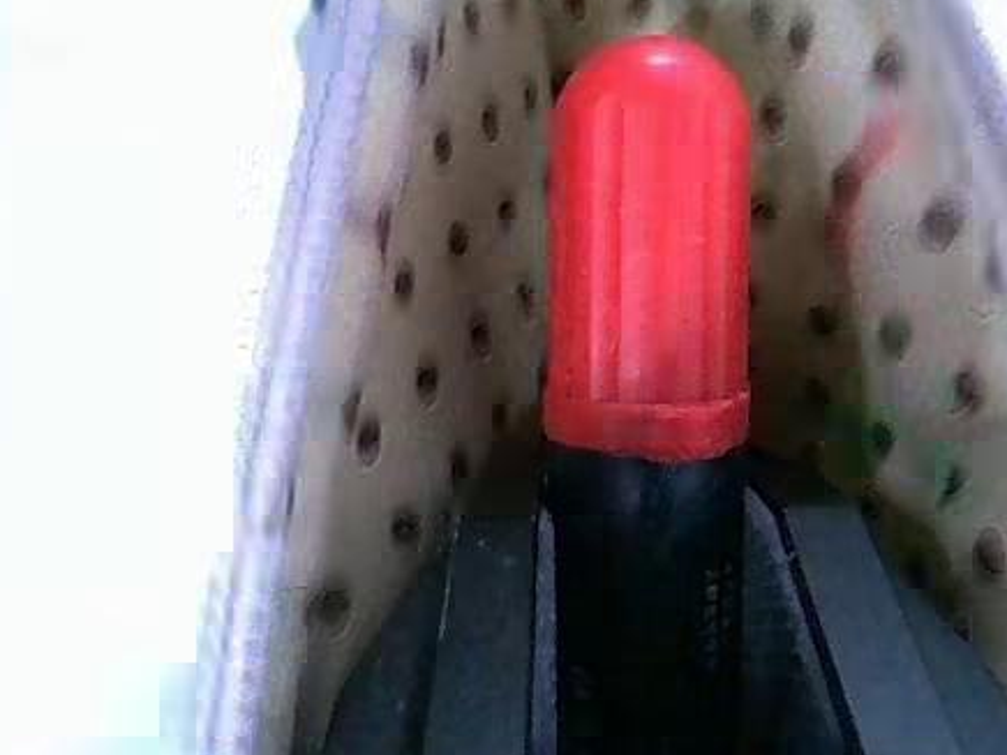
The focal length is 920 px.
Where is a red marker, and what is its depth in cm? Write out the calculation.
Pixel: (645, 255)
Opposite edges: (545, 496), (741, 498)
Span in the image = sqrt((741 - 545)^2 + (498 - 496)^2) = 196 px
Real span: about 1.7 cm
Distance from the camera = focal length * real span / span in the image = 920 * 1.7 / 196 = 8.0 cm
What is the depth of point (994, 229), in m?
0.076
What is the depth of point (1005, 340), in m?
0.076
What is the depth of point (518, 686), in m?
0.061
